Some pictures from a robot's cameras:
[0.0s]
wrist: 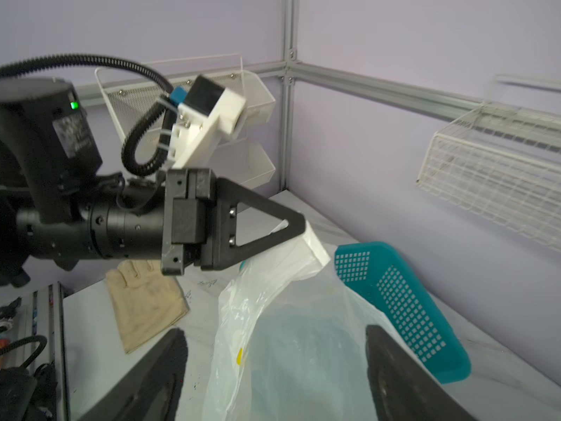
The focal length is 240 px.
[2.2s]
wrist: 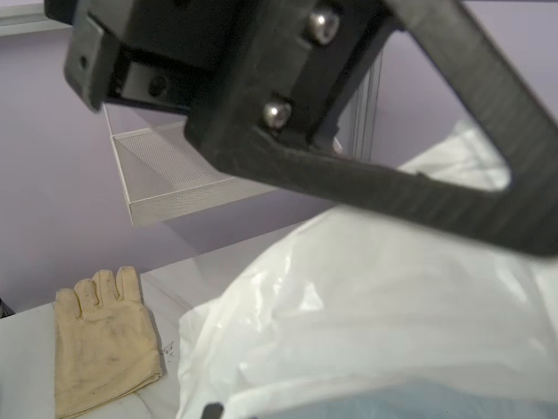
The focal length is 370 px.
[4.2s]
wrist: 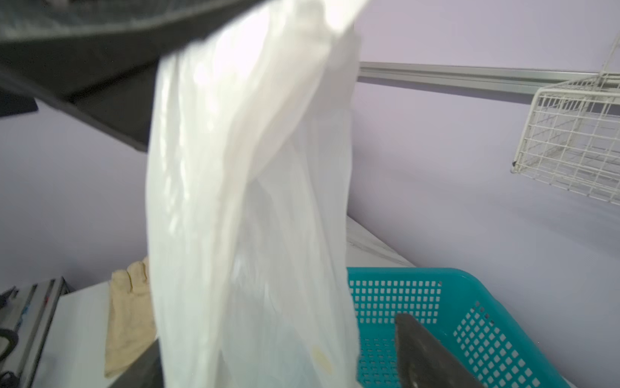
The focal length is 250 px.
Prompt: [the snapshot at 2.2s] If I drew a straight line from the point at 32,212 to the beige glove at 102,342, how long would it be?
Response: They're about 23.0 cm apart.

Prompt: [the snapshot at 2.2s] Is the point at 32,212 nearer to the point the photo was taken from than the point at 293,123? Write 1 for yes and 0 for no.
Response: 0

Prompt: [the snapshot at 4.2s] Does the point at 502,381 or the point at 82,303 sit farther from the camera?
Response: The point at 82,303.

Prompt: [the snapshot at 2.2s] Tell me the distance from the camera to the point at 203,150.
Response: Maybe 9.7 cm.

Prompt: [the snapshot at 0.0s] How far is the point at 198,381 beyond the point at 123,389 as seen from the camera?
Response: Approximately 37.3 cm.

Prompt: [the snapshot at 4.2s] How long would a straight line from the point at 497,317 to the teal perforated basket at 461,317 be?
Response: The distance is about 6.4 cm.

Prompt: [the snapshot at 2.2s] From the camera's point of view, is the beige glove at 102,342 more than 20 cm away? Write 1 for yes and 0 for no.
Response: 1

